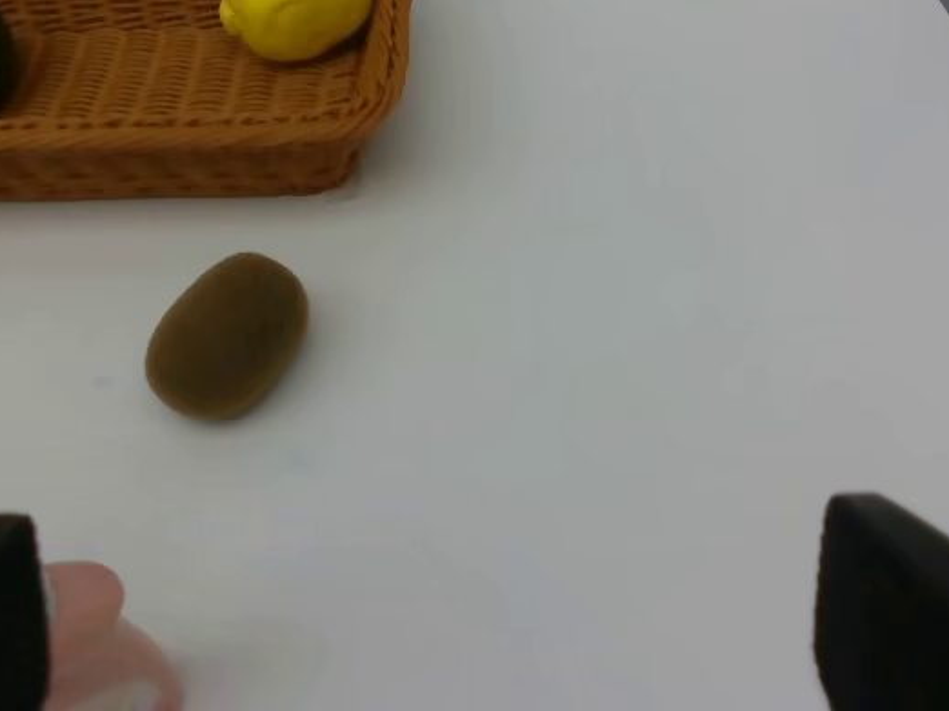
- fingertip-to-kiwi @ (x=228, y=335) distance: 34 cm.
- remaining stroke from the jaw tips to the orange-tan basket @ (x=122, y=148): 40 cm.
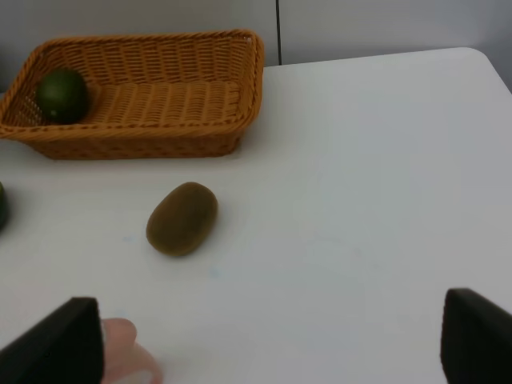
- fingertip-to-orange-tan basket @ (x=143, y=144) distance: 44 cm.
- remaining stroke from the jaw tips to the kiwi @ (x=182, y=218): 31 cm.
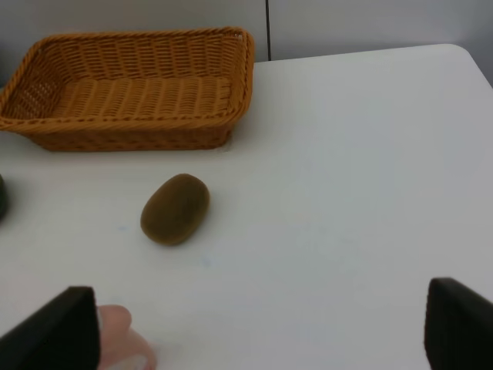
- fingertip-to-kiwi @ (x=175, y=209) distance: 34 cm.
